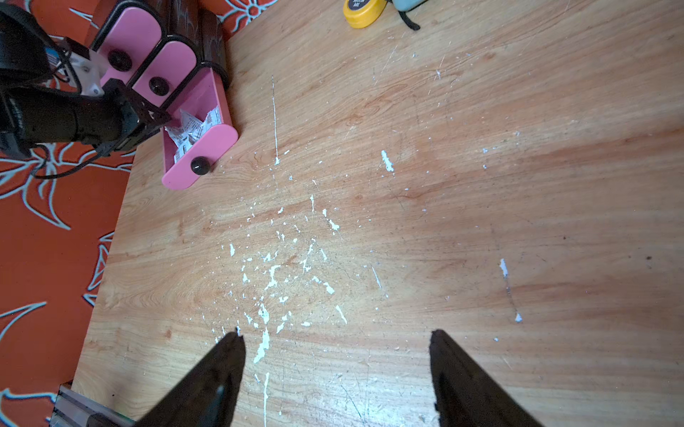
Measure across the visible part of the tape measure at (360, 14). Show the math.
Physical size ~ 5.1 cm
Edge pixels: (343, 14), (380, 14)
Size in pixels = 380 - 343 = 37 px
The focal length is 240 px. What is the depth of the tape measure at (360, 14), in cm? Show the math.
Distance = focal length * physical size / size in pixels = 240 * 5.1 / 37 = 33.1 cm
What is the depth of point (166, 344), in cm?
37.0
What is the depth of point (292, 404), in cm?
24.3
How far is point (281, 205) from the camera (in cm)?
32.3
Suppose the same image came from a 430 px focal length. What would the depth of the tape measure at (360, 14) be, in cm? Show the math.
Distance = focal length * physical size / size in pixels = 430 * 5.1 / 37 = 59.3 cm
